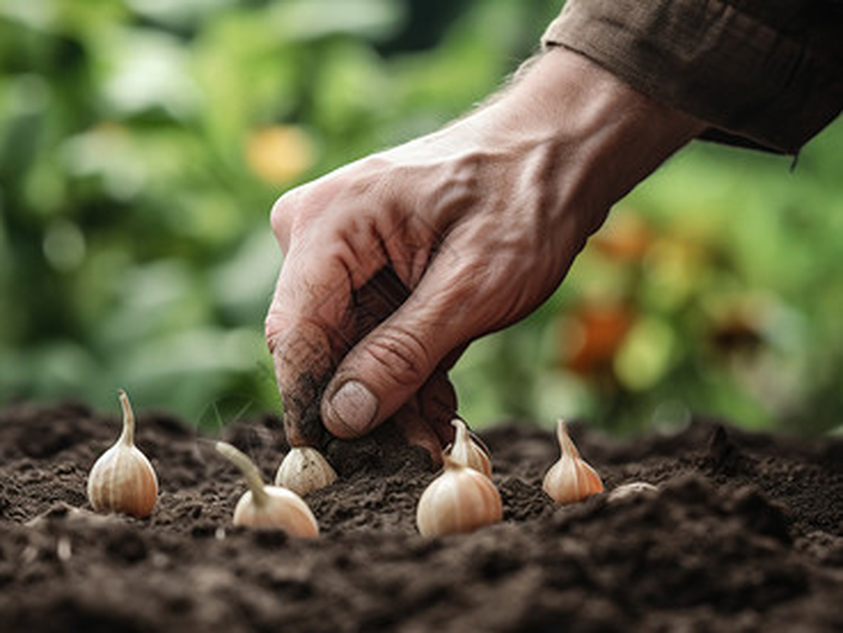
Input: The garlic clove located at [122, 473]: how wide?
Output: Approximately 2.2 cm
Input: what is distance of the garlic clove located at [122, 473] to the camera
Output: Approximately 66.4 cm
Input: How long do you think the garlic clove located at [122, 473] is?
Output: Approximately 4.1 cm
